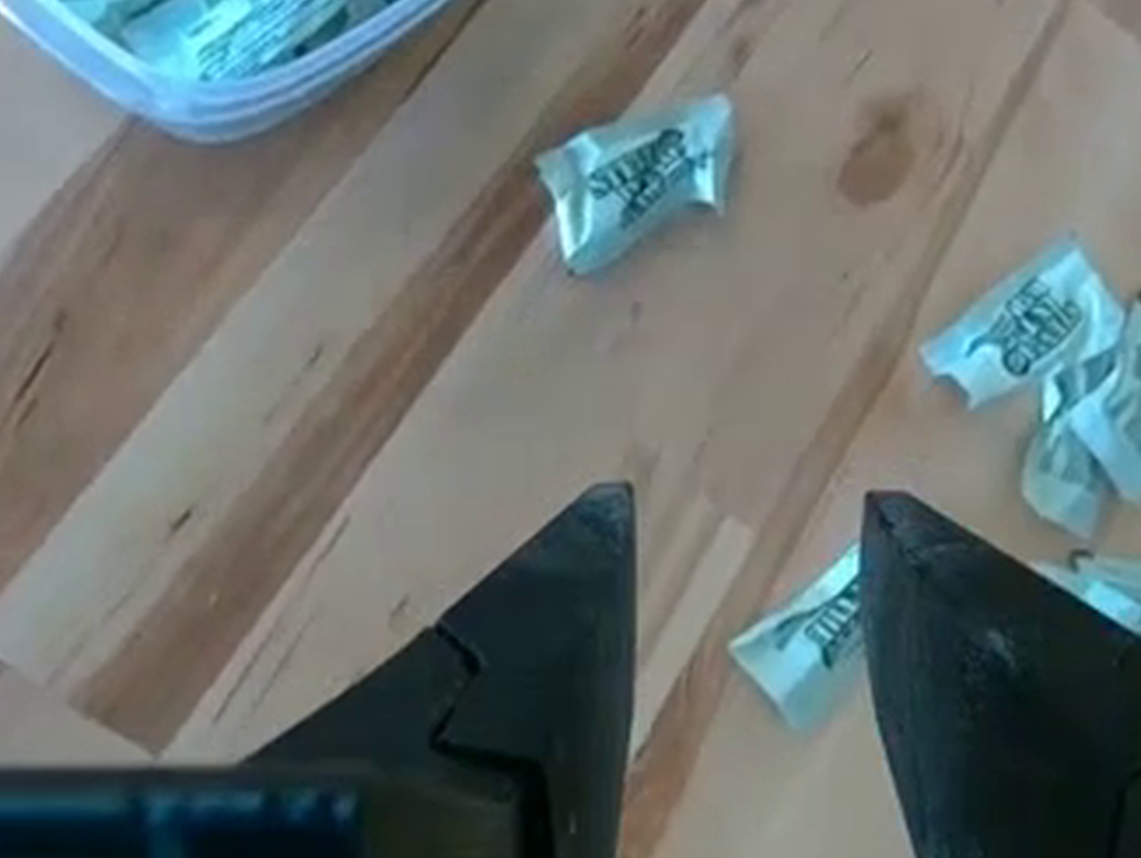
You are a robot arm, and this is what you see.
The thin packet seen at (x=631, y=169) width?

1.1 in

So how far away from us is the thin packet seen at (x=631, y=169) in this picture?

11.3 in

